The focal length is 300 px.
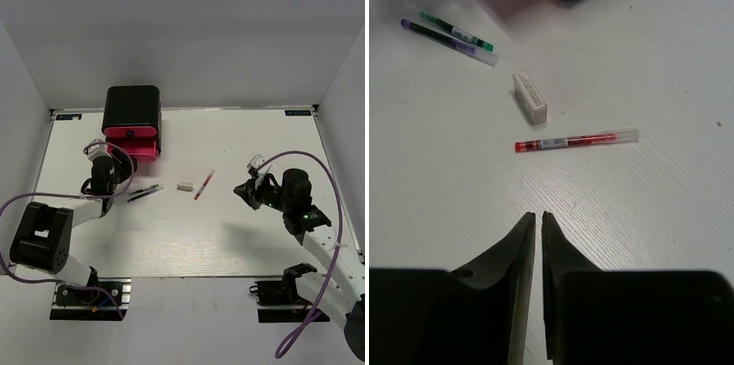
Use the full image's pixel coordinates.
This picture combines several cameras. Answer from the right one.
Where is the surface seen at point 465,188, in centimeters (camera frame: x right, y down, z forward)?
(-9.2, 0.6, 31.6)

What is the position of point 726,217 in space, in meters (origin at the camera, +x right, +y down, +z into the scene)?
(0.186, 0.038, 0.313)

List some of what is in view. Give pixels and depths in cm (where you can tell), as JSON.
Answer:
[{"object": "clear-barrelled red pen", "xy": [576, 140]}, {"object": "small grey-white eraser block", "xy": [530, 97], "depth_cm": 32.5}]

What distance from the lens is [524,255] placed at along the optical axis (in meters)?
0.091

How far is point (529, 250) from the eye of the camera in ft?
0.313

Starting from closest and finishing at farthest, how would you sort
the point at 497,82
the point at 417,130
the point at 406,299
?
the point at 406,299, the point at 417,130, the point at 497,82

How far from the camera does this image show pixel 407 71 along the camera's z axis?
36.9 cm

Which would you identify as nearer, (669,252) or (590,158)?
(669,252)

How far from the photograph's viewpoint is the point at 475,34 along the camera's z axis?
0.393m

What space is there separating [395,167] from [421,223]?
7.3cm

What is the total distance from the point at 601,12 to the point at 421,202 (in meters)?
0.345

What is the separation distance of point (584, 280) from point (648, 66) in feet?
1.319

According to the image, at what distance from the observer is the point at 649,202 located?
0.317 metres

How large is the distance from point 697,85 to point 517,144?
0.790 ft

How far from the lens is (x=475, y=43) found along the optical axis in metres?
0.380

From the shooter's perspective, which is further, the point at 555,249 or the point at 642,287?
the point at 555,249

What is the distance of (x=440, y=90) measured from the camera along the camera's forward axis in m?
0.360

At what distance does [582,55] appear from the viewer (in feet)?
1.264
